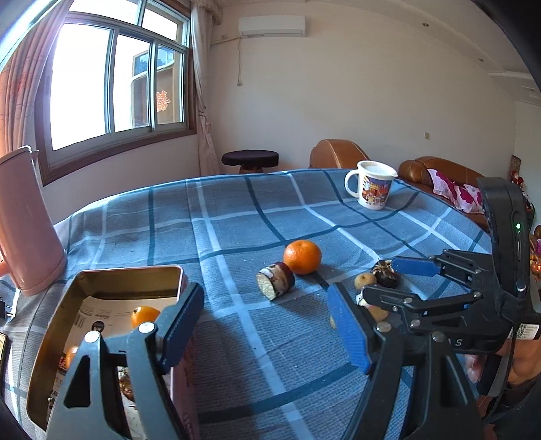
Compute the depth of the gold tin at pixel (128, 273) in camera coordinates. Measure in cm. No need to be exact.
19 cm
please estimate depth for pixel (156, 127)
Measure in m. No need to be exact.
1.49 m
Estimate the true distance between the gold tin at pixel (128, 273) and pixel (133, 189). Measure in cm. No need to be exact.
141 cm
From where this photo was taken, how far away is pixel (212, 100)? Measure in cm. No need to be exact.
215 cm
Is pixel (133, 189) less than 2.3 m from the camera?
Yep
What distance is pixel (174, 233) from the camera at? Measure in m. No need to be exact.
0.33 m
